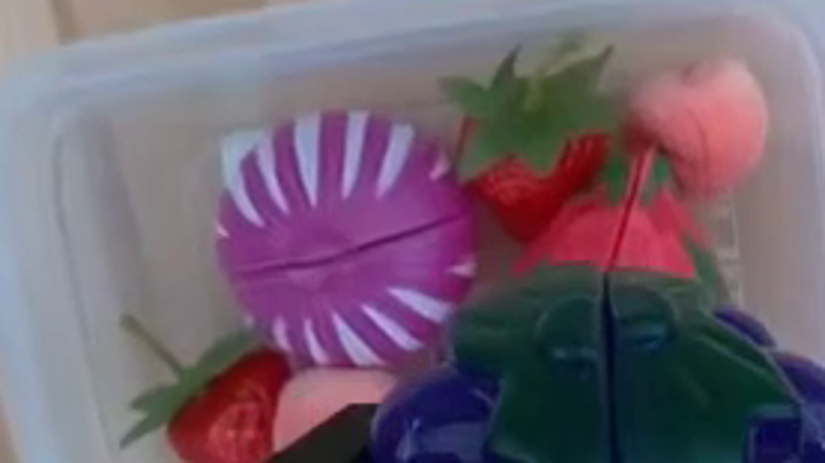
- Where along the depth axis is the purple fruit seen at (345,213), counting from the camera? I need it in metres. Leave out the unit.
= 0.190
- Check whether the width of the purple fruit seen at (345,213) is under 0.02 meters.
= No.
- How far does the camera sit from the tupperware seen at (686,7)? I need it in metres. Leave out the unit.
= 0.174
